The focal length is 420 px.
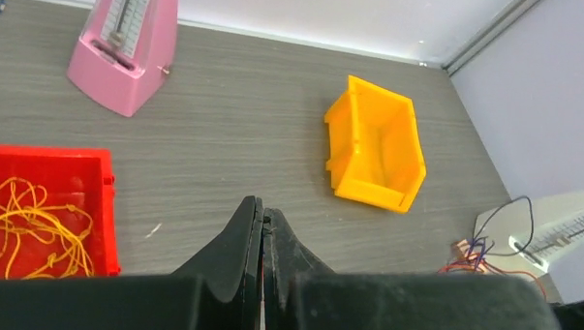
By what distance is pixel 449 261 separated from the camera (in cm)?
65.1

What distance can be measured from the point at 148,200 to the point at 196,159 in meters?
0.085

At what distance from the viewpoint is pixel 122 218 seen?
1.454ft

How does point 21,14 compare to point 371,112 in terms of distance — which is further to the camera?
point 371,112

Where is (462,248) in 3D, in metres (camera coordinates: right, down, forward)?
(0.264, 0.129, 0.661)

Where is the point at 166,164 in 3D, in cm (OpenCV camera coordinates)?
(-15.3, -0.1, 50.0)

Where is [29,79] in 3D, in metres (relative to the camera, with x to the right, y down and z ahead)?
(-0.305, -0.099, 0.468)

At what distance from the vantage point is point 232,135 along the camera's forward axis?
1.871ft

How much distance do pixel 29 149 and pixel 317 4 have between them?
20.19 inches

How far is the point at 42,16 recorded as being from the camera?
1.694 feet

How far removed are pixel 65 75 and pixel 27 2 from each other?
0.122 metres

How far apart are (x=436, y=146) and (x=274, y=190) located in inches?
14.61

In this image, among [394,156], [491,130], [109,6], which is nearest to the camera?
[109,6]

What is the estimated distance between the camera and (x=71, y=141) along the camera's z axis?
0.457 m

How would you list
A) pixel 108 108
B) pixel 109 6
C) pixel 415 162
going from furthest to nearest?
pixel 415 162 > pixel 108 108 > pixel 109 6

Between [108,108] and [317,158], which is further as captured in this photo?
[317,158]

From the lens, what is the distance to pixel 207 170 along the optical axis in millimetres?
524

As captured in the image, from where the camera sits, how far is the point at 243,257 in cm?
9.3

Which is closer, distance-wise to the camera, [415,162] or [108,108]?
[108,108]

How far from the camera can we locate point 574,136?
0.768m

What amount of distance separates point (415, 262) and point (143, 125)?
1.389 feet

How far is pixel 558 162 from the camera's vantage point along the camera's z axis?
791 mm

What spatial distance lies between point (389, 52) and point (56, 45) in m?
0.614
